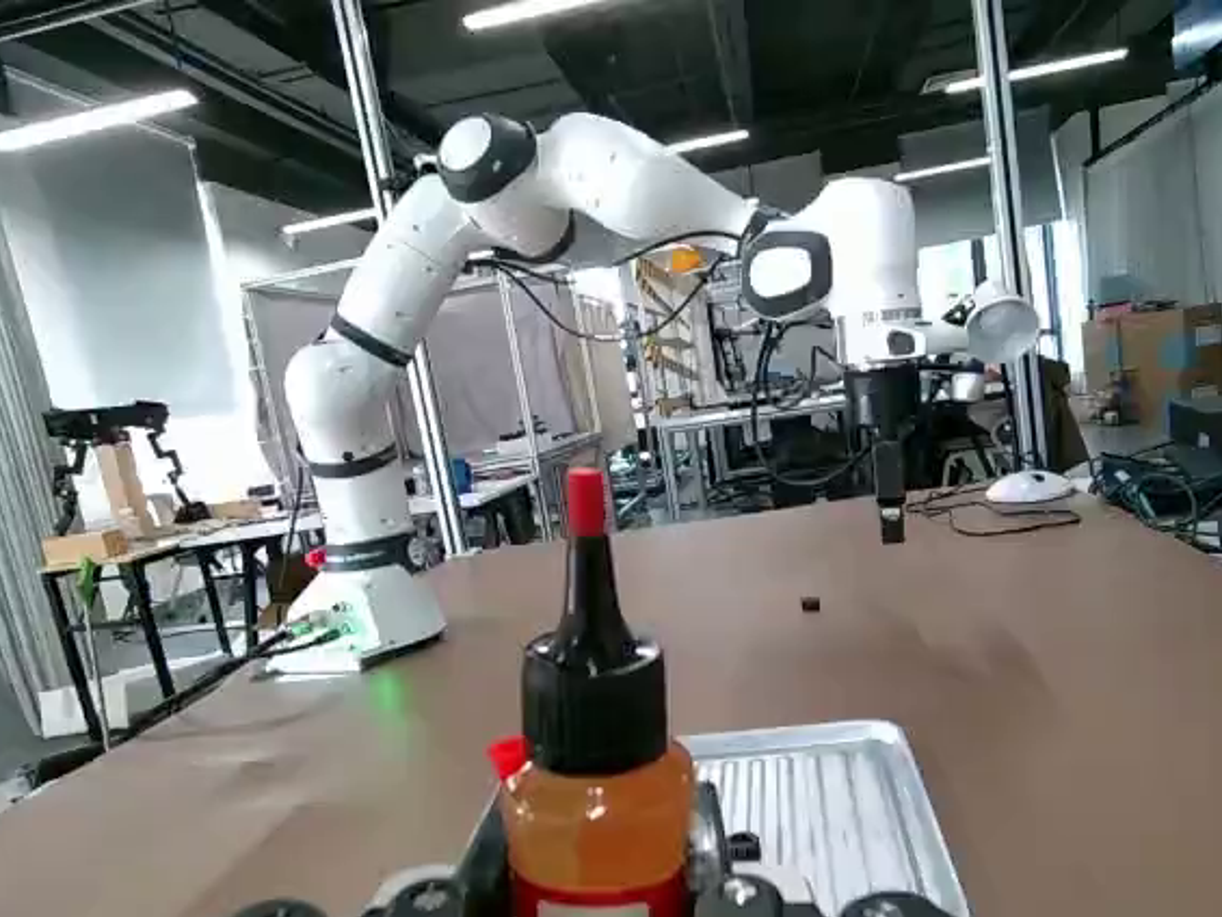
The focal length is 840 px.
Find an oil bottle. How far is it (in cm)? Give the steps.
Location: (600, 799)
Edges: (528, 753), (686, 753)
Apparent size = 686 - 528 = 158 px
Actual size: about 2.3 cm
Depth = focal length * actual size / apparent size = 840 * 2.3 / 158 = 12.2 cm
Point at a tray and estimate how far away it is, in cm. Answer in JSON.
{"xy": [831, 794], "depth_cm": 55.5}
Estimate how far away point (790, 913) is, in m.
0.11
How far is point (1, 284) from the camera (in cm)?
315.2
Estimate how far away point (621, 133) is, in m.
0.84
